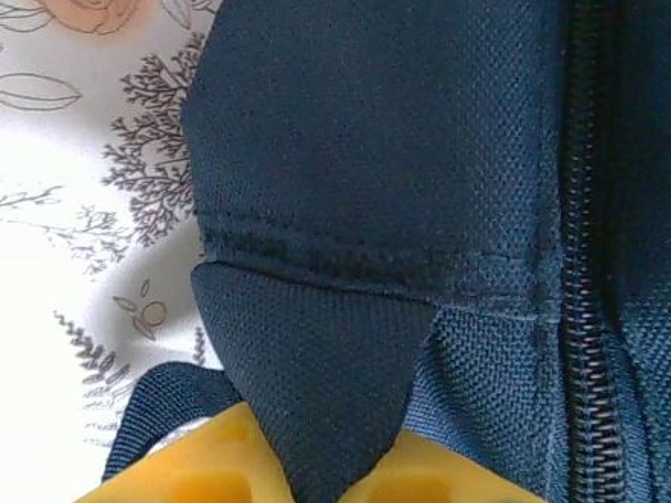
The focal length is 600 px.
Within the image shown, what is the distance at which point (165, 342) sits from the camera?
0.567 ft

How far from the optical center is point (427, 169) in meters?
0.08

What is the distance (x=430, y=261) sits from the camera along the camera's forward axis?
8.1 centimetres

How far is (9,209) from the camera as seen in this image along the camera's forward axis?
13.6 centimetres

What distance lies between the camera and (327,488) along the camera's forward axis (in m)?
0.07

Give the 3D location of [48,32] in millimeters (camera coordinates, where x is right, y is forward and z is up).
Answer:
(-67, 132, 51)

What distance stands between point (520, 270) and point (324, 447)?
3.4 centimetres

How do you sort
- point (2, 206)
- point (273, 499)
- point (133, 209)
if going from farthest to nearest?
point (133, 209) > point (2, 206) > point (273, 499)

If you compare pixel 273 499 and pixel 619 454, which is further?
pixel 619 454

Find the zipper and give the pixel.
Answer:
(595,162)

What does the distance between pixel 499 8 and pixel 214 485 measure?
0.242ft

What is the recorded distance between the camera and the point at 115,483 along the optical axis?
6.8 cm

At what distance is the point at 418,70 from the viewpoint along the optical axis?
0.283 feet

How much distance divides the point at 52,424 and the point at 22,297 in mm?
38

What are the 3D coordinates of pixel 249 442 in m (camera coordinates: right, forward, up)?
(-0.011, 0.079, -0.025)

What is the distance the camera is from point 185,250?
169 mm

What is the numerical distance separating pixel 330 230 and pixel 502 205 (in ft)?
0.08

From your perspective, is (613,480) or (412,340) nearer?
(412,340)
